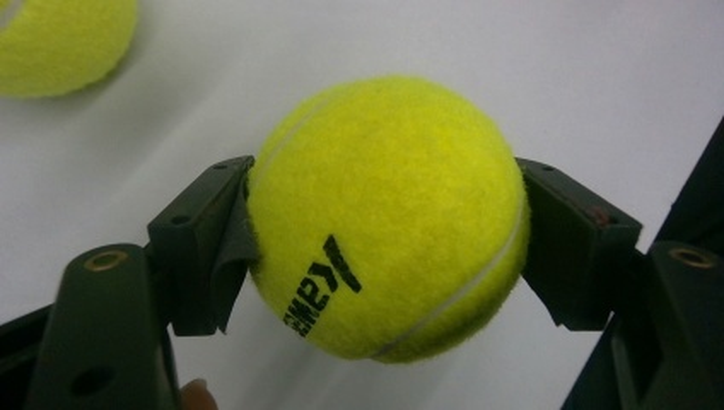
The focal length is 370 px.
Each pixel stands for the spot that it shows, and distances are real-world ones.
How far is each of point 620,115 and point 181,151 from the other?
19.3 centimetres

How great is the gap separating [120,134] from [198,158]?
2.9cm

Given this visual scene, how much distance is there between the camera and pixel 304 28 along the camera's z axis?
150 mm

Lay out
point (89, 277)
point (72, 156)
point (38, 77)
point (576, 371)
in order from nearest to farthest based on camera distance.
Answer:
point (89, 277), point (38, 77), point (72, 156), point (576, 371)

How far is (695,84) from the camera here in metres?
0.18

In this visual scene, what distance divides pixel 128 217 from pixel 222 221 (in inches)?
2.80

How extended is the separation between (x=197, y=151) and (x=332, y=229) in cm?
9.8

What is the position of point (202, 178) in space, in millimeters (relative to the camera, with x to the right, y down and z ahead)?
(-39, -6, 91)

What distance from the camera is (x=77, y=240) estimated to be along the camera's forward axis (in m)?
0.13

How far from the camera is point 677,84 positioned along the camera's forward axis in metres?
0.18

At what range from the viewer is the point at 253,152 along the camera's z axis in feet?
0.46

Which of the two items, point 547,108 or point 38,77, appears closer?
point 38,77

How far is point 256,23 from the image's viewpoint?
0.15 metres

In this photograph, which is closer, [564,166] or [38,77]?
[38,77]

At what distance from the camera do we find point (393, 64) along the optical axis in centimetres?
15.5

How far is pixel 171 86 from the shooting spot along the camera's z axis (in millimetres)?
139

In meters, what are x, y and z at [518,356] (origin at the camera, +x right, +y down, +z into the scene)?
(0.065, 0.062, 0.150)

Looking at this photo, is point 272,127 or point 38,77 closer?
point 38,77

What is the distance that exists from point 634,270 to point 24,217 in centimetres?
17.8

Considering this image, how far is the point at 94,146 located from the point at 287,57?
78mm

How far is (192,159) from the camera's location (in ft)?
0.45

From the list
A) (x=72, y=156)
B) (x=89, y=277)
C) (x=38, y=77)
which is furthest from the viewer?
(x=72, y=156)

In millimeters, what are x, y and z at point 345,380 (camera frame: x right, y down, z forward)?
(-5, 66, 138)
